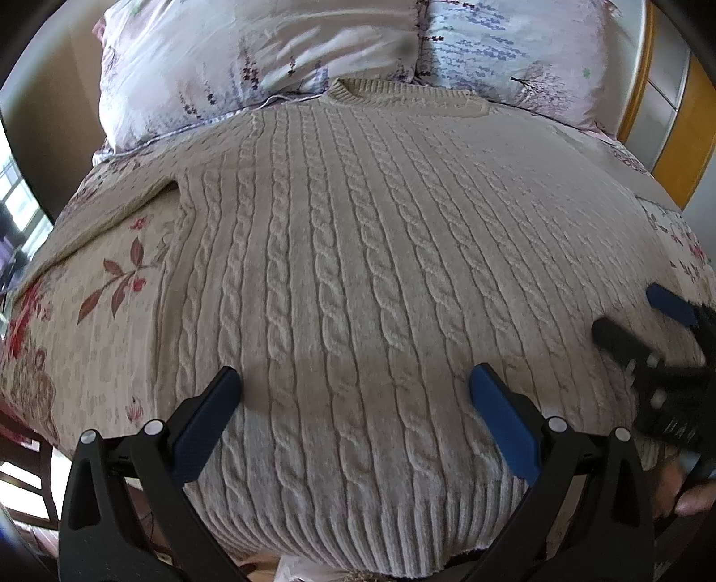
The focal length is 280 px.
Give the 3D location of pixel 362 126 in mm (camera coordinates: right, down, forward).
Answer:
(6, -162, 234)

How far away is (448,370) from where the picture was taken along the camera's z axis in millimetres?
109

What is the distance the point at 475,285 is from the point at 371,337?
0.197ft

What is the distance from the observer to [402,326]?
12.0cm

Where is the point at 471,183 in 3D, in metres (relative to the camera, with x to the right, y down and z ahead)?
(0.085, -0.081, 0.180)

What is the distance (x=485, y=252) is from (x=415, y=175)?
80mm

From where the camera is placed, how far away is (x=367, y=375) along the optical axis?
0.358 ft

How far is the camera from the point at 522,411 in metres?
0.071

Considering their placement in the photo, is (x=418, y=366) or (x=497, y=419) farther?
(x=418, y=366)

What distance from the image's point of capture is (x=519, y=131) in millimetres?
252

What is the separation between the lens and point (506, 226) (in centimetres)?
15.7

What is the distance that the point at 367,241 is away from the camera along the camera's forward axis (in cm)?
14.7

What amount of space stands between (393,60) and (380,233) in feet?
0.984

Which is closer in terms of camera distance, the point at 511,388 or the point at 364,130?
the point at 511,388

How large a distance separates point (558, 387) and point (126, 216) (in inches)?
13.65

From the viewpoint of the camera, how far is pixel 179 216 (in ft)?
0.553

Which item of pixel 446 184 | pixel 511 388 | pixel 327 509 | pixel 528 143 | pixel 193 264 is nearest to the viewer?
pixel 327 509
